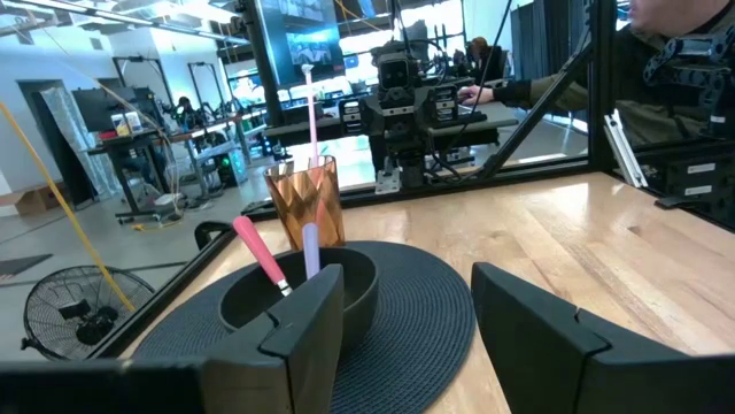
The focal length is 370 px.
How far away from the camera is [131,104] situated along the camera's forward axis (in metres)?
3.831

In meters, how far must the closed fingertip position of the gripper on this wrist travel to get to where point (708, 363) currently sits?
0.075

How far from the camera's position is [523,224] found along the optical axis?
54.1 cm

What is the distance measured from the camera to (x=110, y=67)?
16.378ft

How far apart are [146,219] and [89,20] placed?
2.703 m

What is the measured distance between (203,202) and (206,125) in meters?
1.023

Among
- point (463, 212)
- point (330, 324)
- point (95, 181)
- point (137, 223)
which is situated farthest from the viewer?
point (95, 181)

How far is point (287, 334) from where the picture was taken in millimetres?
65

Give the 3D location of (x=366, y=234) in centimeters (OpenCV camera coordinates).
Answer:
(-0.6, 3.7, 61.0)

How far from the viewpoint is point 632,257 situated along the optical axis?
0.415m

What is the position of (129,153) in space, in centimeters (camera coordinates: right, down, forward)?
(-270.6, -64.5, 413.7)

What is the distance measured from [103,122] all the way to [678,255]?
15.474ft

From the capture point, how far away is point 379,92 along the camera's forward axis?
57.6 cm

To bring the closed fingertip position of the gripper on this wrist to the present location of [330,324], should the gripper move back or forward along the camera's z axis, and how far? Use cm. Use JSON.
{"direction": "back", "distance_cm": 2.5}

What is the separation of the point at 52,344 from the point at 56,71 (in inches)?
184.34

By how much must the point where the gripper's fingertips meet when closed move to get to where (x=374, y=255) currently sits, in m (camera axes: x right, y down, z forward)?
(-0.004, 0.044, 0.415)

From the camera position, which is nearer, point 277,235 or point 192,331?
point 192,331

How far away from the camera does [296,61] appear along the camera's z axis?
1220mm

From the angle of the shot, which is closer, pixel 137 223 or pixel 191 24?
pixel 137 223

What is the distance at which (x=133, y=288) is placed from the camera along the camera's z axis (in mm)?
1465

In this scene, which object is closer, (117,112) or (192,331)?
(192,331)

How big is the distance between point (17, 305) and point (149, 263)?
85.9cm

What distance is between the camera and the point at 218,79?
5104mm

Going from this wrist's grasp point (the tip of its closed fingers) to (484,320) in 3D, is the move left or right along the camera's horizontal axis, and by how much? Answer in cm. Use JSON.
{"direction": "right", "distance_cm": 1.9}

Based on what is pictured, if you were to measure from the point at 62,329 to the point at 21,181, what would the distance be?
15.664 feet

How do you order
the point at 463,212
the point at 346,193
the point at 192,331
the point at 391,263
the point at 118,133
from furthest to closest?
1. the point at 118,133
2. the point at 346,193
3. the point at 463,212
4. the point at 391,263
5. the point at 192,331

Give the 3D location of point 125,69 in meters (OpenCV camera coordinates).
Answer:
(-3.107, -1.794, 4.673)
